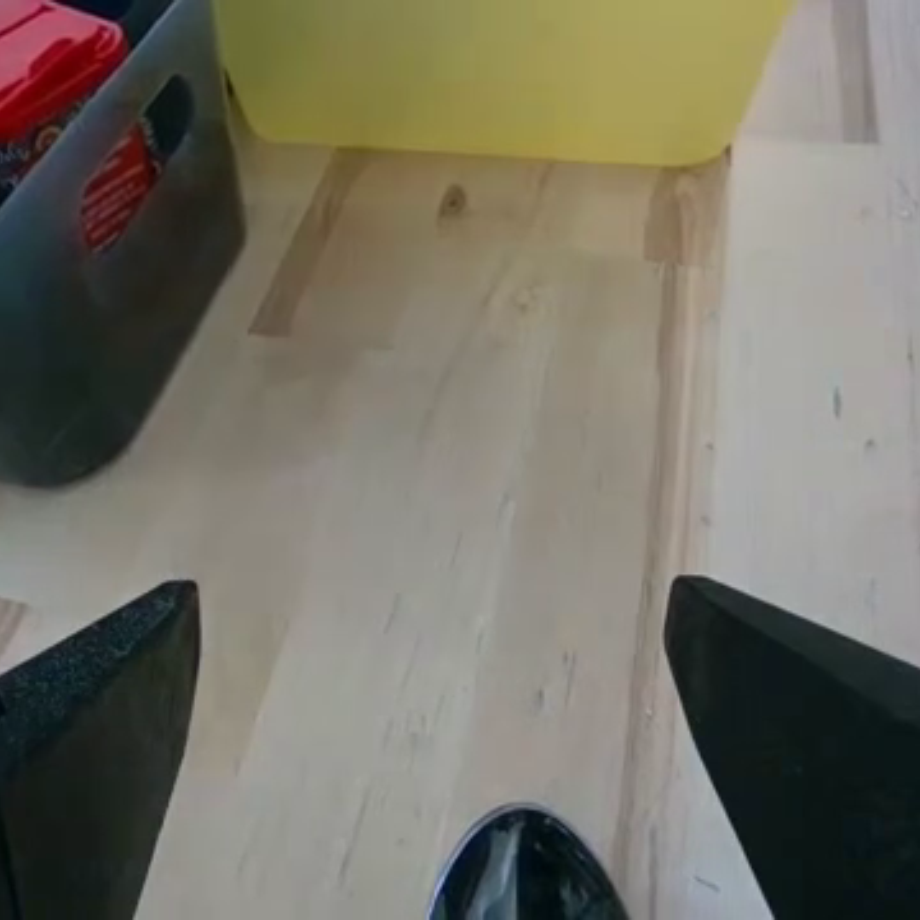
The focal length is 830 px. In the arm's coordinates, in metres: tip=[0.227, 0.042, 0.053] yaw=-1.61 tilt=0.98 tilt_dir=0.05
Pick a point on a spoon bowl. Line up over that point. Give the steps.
Spoon bowl: at (527, 867)
Spot straight below the gripper: (459, 767)
Error right in the picture ≈ 0.010 m
Error up in the picture ≈ -0.023 m
Picture right, in the arm's axes = (cos(yaw), sin(yaw)) = (cos(-1.61), sin(-1.61)) = (-0.039, -0.999)
Picture up, in the arm's axes = (-sin(yaw), cos(yaw)) = (0.999, -0.039)
Move = error right · picture right + error up · picture up = 0.010 · (-0.039, -0.999) + (-0.023) · (0.999, -0.039) = (-0.023, -0.009) m
Goal = tip + move = (0.227, 0.042) + (-0.023, -0.009) = (0.204, 0.033) m
Length of the move = √((-0.023)² + (-0.009)²) = 0.025 m
Lined up to begin with (within 0.02 m)? 0.025 ≥ 0.02, so no
